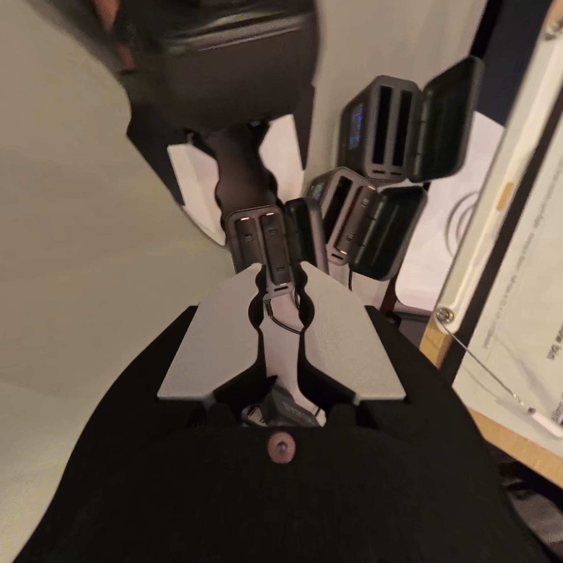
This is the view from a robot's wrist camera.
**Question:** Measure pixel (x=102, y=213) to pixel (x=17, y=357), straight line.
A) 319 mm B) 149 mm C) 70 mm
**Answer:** B

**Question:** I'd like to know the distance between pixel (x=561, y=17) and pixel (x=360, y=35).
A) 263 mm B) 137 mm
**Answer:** B

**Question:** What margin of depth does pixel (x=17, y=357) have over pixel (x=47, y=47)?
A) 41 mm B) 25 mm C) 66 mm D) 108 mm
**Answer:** A

